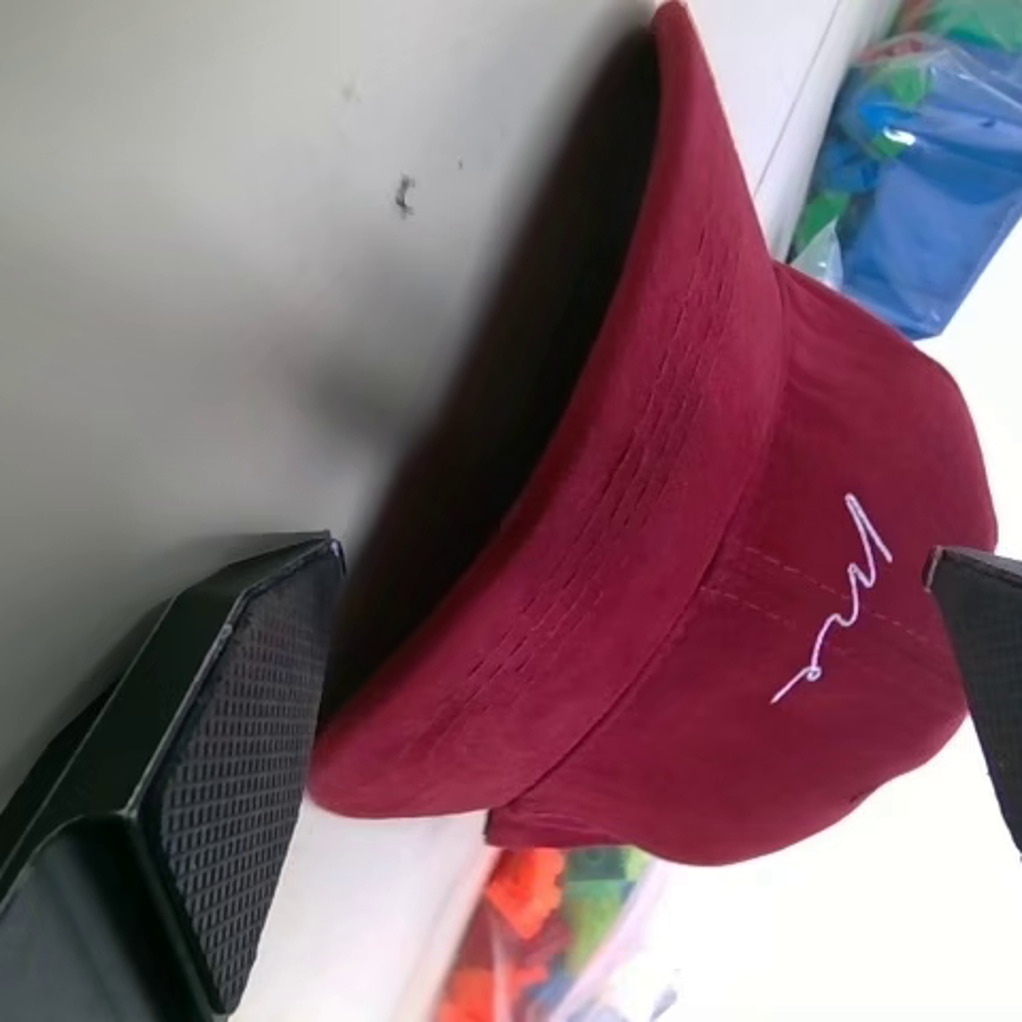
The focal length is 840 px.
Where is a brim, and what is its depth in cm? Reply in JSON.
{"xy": [578, 590], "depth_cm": 11.3}
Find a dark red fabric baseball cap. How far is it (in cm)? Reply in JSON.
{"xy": [686, 654], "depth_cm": 16.6}
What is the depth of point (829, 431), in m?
0.179
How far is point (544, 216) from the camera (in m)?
0.112
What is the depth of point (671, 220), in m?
0.105
